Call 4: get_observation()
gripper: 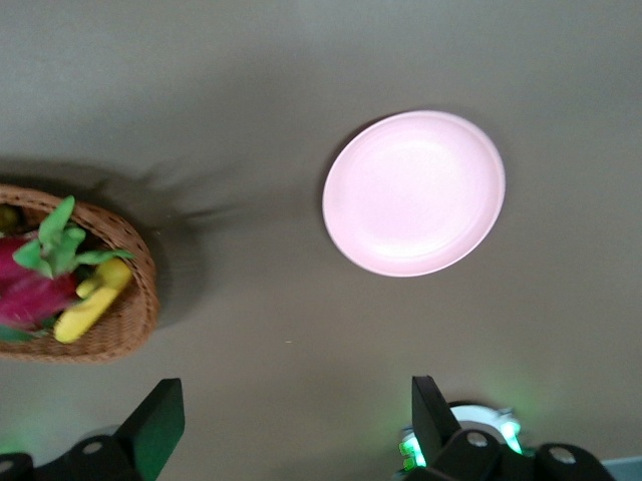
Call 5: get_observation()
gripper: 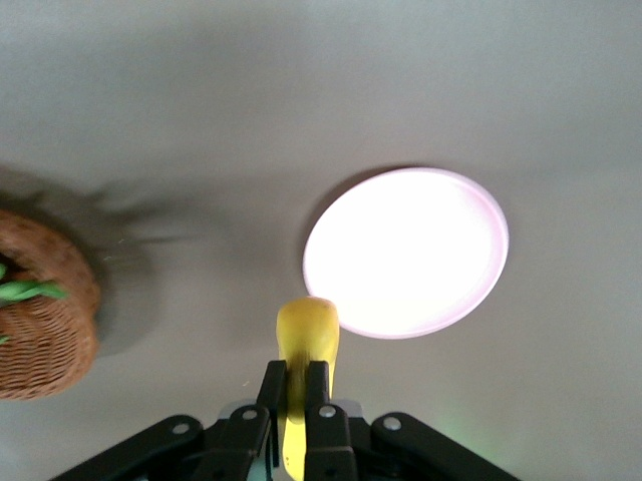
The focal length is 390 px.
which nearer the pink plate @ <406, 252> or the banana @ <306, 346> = the banana
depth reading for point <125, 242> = 15.5 inches
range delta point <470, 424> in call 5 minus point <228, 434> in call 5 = 17.9 inches
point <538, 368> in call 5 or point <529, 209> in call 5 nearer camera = point <529, 209> in call 5
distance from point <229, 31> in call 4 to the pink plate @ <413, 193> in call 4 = 9.9 inches
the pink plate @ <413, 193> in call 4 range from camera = 17.3 inches
